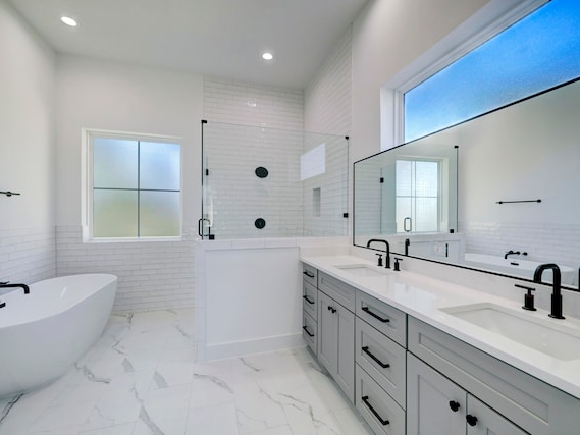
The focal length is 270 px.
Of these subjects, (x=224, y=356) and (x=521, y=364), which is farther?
(x=224, y=356)

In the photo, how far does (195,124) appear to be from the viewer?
3891mm

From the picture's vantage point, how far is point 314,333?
2379mm

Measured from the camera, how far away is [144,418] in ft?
5.82

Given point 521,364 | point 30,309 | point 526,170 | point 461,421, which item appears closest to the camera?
point 521,364

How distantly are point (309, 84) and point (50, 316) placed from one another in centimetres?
391

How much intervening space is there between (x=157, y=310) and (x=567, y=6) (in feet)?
15.0

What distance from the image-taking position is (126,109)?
364 cm

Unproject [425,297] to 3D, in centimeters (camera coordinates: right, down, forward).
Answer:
(69, 41, 138)

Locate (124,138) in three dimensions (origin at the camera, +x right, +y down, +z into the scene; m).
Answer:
(-2.25, -1.09, 3.78)

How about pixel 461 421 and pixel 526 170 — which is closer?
pixel 461 421

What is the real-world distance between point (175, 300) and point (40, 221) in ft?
5.86

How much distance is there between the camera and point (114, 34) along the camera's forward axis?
306cm

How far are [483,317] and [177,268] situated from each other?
3554mm

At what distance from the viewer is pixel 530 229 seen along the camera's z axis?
129 centimetres

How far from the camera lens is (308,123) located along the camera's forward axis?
4.12 metres

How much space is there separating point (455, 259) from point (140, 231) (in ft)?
12.5

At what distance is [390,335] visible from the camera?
1.37 metres

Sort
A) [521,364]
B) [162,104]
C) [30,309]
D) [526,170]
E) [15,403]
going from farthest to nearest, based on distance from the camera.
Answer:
[162,104], [30,309], [15,403], [526,170], [521,364]

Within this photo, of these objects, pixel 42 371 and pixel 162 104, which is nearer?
pixel 42 371

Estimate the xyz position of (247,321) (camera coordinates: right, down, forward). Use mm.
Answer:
(-400, 977, 2578)

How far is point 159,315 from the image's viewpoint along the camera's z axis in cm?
358

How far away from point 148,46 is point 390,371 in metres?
4.03
